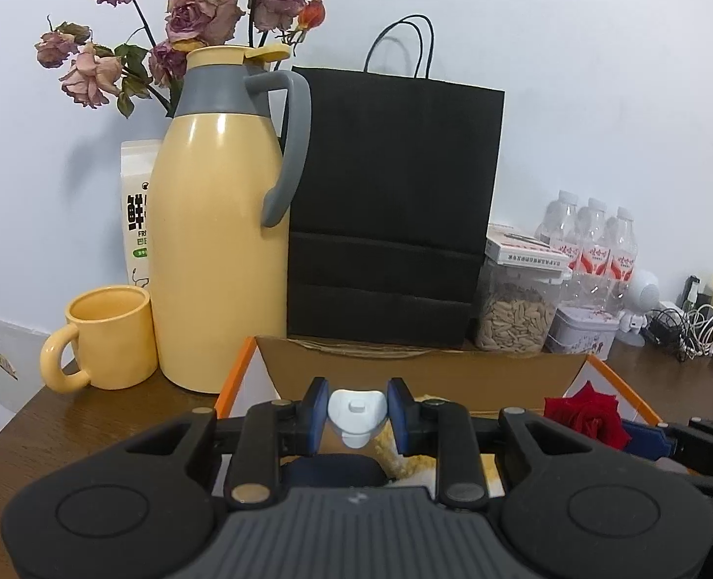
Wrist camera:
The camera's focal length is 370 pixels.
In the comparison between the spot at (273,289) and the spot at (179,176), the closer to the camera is the spot at (179,176).
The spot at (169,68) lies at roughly 0.28 m from the camera.
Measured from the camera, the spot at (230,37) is 0.30 m away.
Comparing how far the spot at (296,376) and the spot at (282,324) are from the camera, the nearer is the spot at (296,376).
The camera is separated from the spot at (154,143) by 0.36 m.
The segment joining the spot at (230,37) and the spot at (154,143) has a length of 0.15 m.
